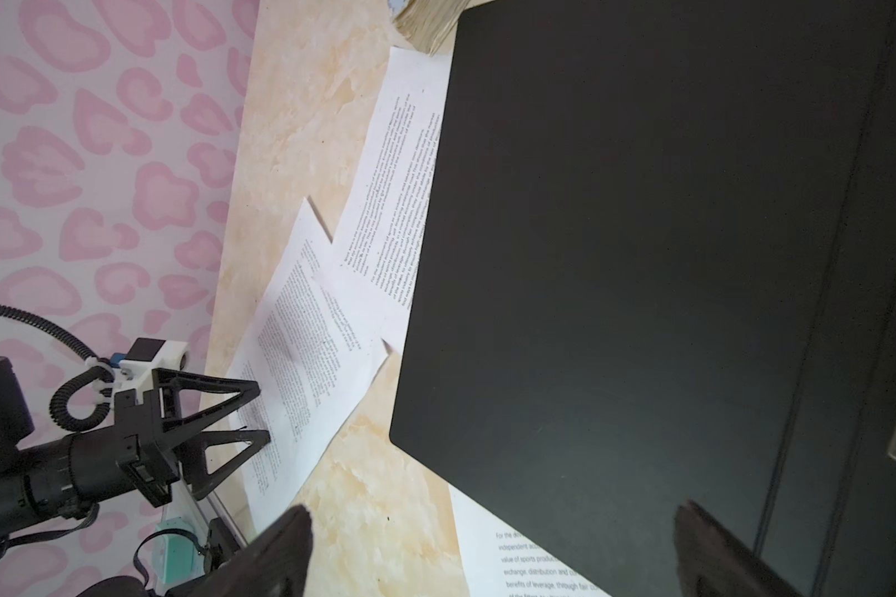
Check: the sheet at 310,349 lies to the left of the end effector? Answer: yes
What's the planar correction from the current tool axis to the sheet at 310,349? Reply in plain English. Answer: Aligning the claw with the sheet at 310,349 in gripper coordinates takes 178 mm left and 114 mm down.
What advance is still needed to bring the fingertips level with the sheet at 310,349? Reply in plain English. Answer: In the pointing direction, the distance still to close between the jaws and the sheet at 310,349 is 262 mm.
